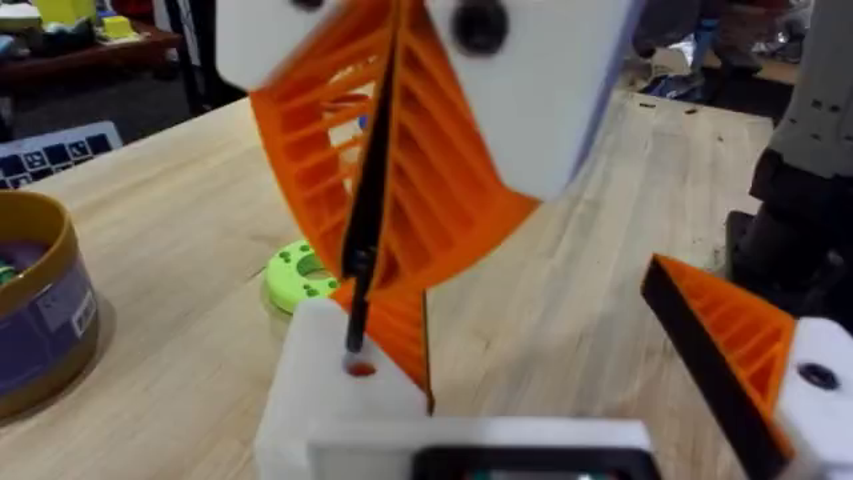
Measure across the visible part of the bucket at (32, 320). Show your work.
Physical size ≈ 13.4 cm
Edge pixels: (50, 199), (50, 398)
Size in pixels = 398 - 199 = 199 px
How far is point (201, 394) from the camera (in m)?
0.33
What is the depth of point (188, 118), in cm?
296.8
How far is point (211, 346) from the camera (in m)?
0.36
